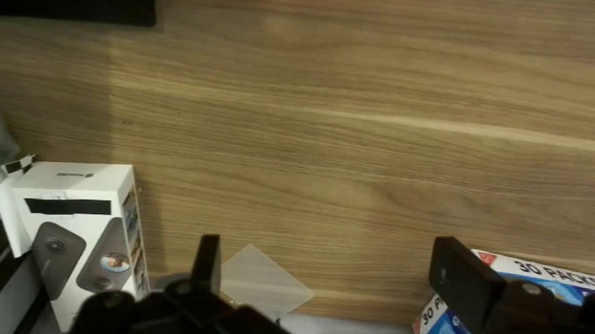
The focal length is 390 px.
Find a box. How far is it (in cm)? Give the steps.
Location: (72, 197)
Edge pixels: (32, 253), (138, 214)
Apparent span = √((138 - 32)² + (253 - 214)²) = 113 px
Real span ≈ 12.9 cm
Distance from the camera = focal length · real span / apparent span = 390 · 12.9 / 113 = 44.5 cm
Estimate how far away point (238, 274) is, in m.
0.550
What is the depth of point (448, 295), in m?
0.147
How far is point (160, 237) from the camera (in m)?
0.518
